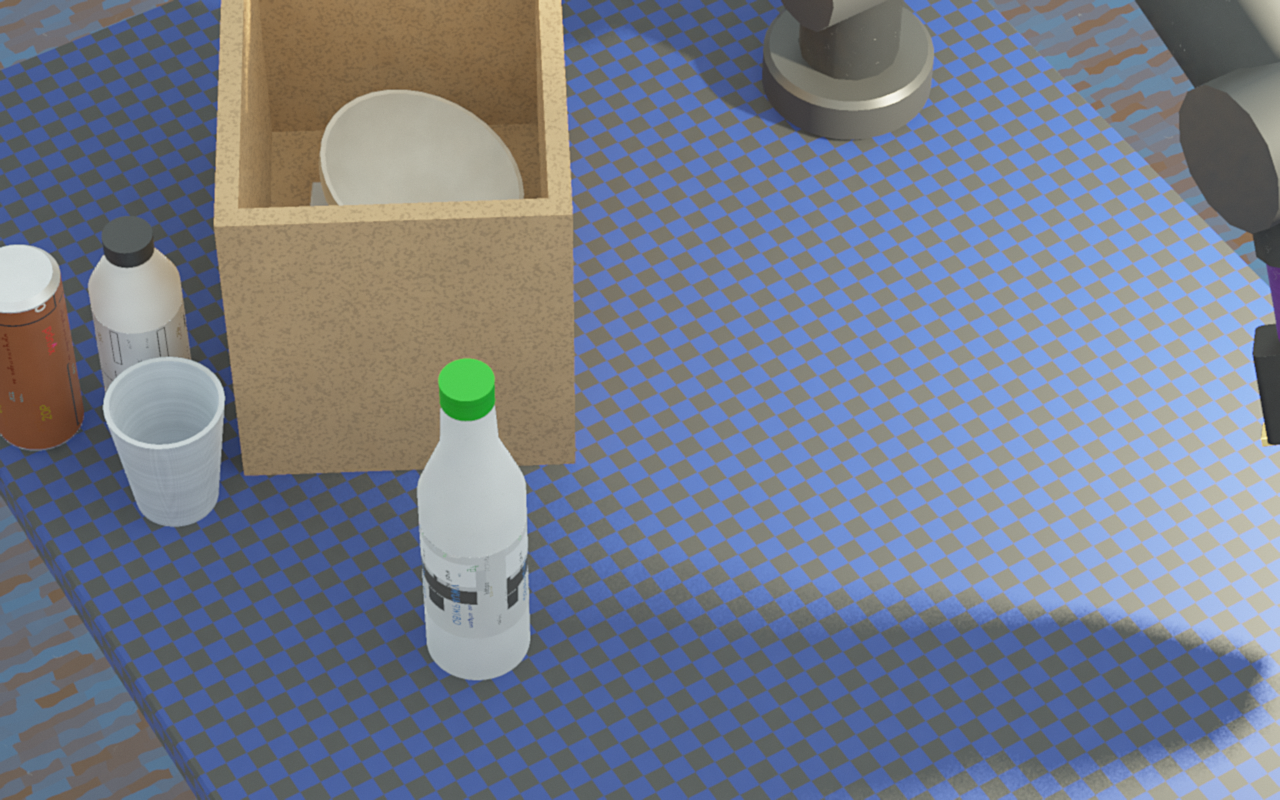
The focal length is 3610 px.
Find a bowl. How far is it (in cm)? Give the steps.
Location: (413, 153)
Edges: (320, 149), (503, 143)
Span in pixels = √((503 - 320)² + (149 - 143)²) = 183 px
Physical span ≈ 12.0 cm
Distance from the camera = focal length × physical span / span in pixels = 3610 × 12.0 / 183 = 236.7 cm
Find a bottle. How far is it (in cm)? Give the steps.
Location: (473, 534)
Edges: (419, 521), (526, 517)
Span in pixels = √((526 - 419)² + (521 - 517)²) = 107 px
Physical span ≈ 5.9 cm
Distance from the camera = focal length × physical span / span in pixels = 3610 × 5.9 / 107 = 199.1 cm
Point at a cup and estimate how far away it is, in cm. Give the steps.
Location: (168, 436)
Edges: (164, 357), (164, 525)
Span in pixels = 525 - 357 = 168 px
Physical span ≈ 10.1 cm
Distance from the camera = focal length × physical span / span in pixels = 3610 × 10.1 / 168 = 217.0 cm
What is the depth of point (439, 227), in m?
2.021
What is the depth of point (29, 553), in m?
3.172
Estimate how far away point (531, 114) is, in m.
2.362
